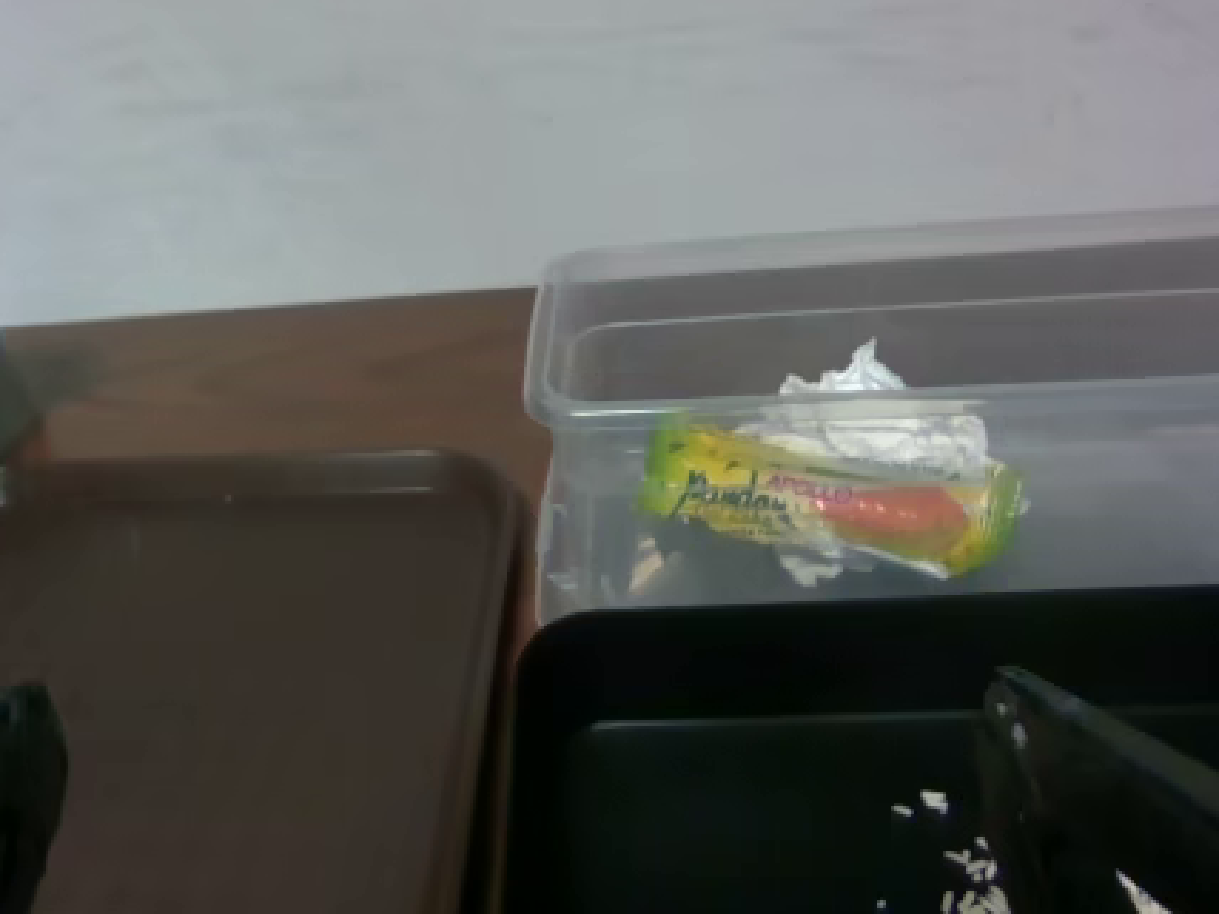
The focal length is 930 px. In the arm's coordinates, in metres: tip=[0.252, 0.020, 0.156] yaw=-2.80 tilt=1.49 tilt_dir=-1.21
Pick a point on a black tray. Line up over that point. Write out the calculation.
Black tray: pixel (730, 733)
Spot straight below the gripper: below the picture
Offset right in the picture: about 0.049 m
Offset up in the picture: about 0.139 m
Picture right, in the arm's axes = (cos(yaw), sin(yaw)) = (cos(-2.80), sin(-2.80)) = (-0.942, -0.335)
Picture up, in the arm's axes = (-sin(yaw), cos(yaw)) = (0.335, -0.942)
Move = offset right * picture right + offset up * picture up = 0.049 * (-0.942, -0.335) + 0.139 * (0.335, -0.942) = (0.000, -0.147) m
New position = tip + move = (0.252, 0.020) + (0.000, -0.147) = (0.252, -0.127) m
Distance to move = sqrt(0.000^2 + (-0.147)^2) = 0.147 m
Lined up already (within 0.02 m)? 0.147 >= 0.02, so no
